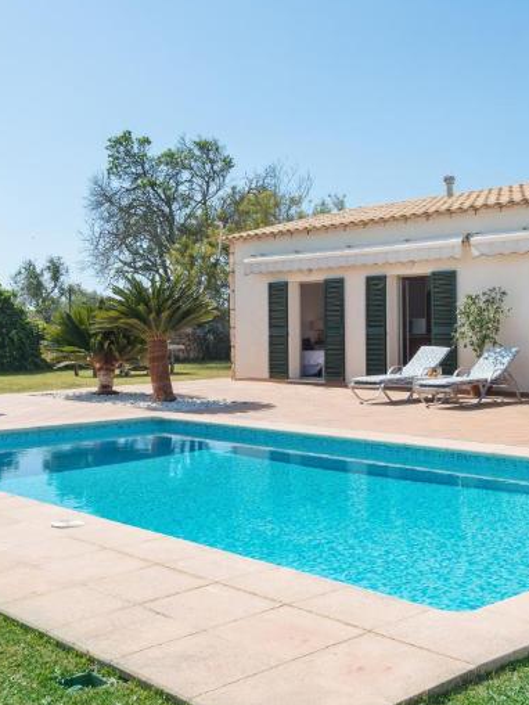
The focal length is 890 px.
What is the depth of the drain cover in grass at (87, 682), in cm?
457.4
